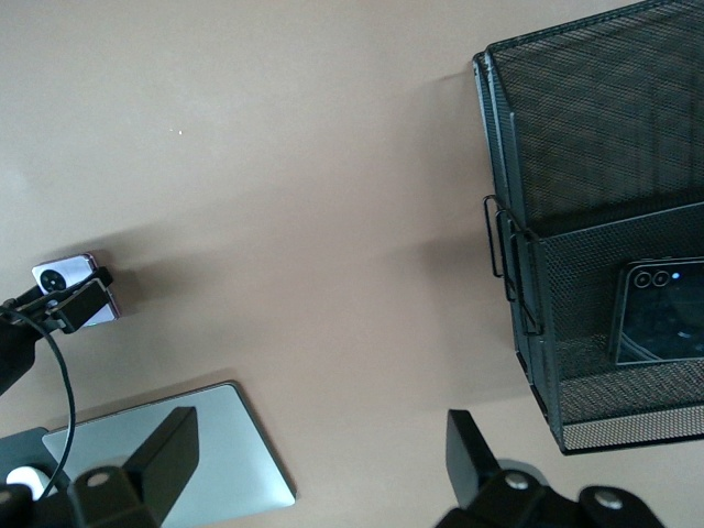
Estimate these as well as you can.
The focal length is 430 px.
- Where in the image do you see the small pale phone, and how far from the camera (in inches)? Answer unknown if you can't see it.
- <77, 267>, 18.9 inches
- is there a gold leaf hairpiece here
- No
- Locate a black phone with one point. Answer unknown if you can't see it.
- <659, 314>
